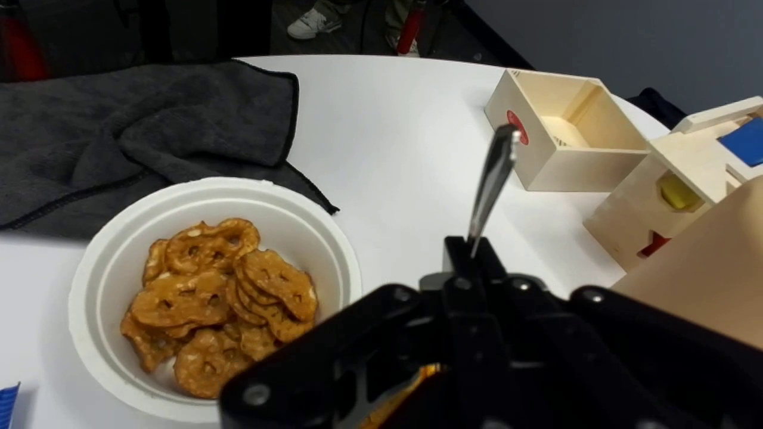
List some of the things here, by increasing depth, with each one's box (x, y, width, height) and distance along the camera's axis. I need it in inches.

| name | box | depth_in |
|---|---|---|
| beige cardboard object | [612, 177, 151, 172] | 7.7 |
| blue wrapper | [0, 383, 20, 46] | 8.8 |
| white bowl | [69, 178, 293, 245] | 9.5 |
| pretzel crisp | [120, 312, 62, 61] | 9.7 |
| pretzel crisp | [173, 328, 79, 71] | 9.8 |
| pretzel crisp | [163, 322, 38, 18] | 9.9 |
| pretzel crisp | [240, 323, 43, 39] | 10.2 |
| pretzel crisp | [131, 269, 98, 59] | 10.2 |
| pretzel crisp | [142, 239, 26, 46] | 10.6 |
| pretzel crisp | [241, 250, 76, 72] | 11.0 |
| pretzel crisp | [166, 218, 94, 56] | 11.3 |
| wooden shape sorter box | [584, 97, 179, 175] | 12.4 |
| dark gray cloth | [0, 61, 337, 177] | 12.5 |
| open wooden box | [485, 69, 162, 122] | 21.5 |
| white sneaker | [287, 8, 55, 32] | 75.5 |

